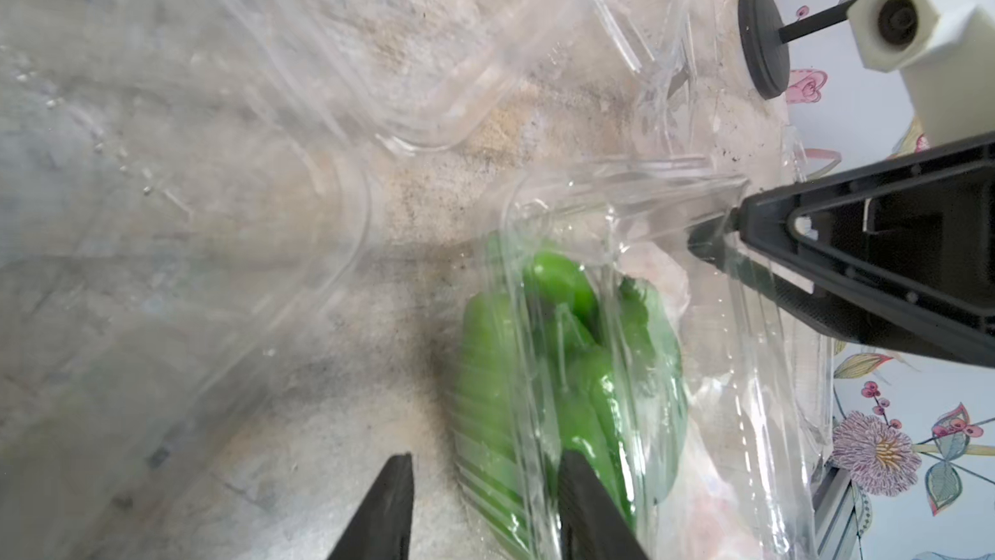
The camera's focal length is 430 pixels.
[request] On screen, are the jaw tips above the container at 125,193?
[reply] No.
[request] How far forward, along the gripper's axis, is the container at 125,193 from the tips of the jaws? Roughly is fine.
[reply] Along the gripper's pointing direction, the container at 125,193 lies ahead of the fingertips by 3 centimeters.
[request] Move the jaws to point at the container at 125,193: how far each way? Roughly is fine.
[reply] To line the gripper up with the container at 125,193, it should move 8 centimeters to the left and 5 centimeters up.
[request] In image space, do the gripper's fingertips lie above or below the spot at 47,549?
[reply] In the frame, the gripper's fingertips are above the spot at 47,549.
